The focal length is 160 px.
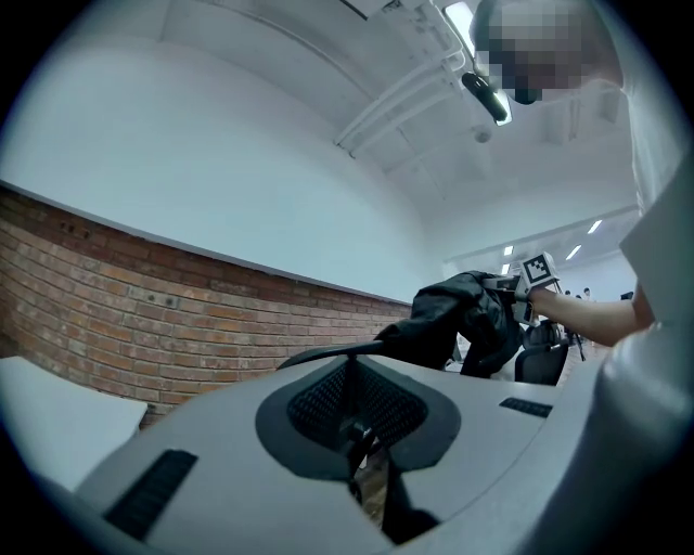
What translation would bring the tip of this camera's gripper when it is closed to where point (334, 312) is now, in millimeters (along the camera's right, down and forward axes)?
(-105, 198, 984)

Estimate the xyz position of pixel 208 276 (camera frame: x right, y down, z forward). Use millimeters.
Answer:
(-642, 5, 616)

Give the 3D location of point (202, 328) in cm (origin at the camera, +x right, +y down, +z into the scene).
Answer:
(-63.9, 23.2, 55.4)

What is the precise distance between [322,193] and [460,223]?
7.353 ft

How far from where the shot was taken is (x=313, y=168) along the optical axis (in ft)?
3.466

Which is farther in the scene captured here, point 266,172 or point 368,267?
point 368,267

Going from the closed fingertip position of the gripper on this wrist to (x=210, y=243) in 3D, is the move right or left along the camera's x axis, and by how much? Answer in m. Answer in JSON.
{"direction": "left", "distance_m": 0.585}

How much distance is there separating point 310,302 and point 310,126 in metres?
1.485

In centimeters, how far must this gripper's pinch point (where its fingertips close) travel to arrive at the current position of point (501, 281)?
41.8

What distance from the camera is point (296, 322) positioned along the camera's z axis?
2.916 ft

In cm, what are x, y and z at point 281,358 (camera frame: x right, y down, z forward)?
(-35.8, 43.8, 77.9)

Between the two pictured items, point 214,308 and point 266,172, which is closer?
point 214,308

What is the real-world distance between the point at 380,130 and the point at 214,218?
58.73 inches

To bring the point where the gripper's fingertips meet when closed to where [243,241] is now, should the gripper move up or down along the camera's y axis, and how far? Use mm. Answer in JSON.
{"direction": "up", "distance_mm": 212}

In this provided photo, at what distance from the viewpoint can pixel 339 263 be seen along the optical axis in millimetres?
1065

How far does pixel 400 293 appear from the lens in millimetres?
1556

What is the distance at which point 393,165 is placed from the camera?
5.983ft

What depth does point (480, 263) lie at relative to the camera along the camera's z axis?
415.0 cm

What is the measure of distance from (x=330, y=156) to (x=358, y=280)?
3.540ft

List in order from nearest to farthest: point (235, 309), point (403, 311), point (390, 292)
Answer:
point (235, 309), point (390, 292), point (403, 311)

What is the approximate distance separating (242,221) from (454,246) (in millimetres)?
2611

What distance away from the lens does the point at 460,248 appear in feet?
7.051

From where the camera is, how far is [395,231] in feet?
5.708

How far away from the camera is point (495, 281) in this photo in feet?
1.068

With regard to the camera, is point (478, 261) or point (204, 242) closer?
point (204, 242)

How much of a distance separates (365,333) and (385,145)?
78.92 inches

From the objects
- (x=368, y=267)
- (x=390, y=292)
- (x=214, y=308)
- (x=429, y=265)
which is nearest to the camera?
(x=214, y=308)
